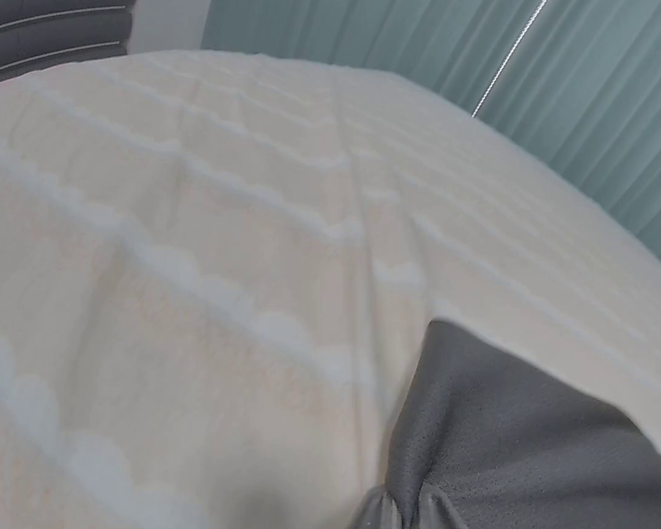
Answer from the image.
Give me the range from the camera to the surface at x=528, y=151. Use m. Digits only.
1.251

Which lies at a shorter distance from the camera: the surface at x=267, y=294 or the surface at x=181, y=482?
surface at x=181, y=482

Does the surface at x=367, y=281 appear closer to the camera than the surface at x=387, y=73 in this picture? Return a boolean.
true

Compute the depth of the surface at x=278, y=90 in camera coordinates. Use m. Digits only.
0.385

